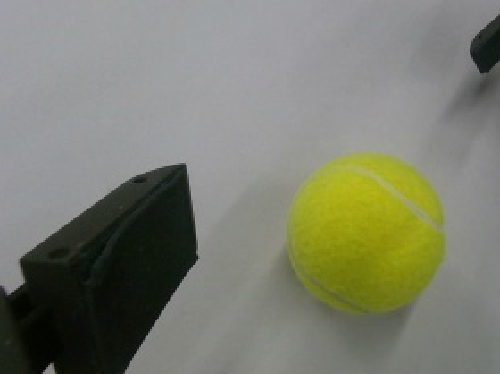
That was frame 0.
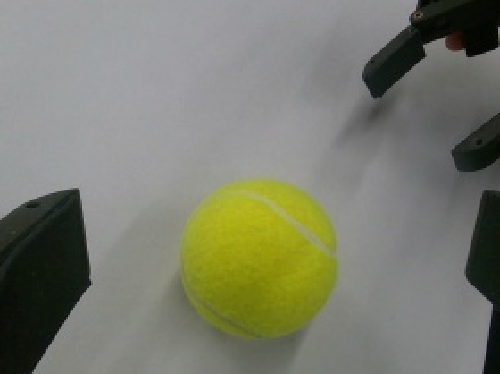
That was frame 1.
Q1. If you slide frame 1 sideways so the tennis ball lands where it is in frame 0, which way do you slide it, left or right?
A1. right

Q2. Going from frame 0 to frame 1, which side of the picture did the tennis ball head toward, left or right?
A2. left

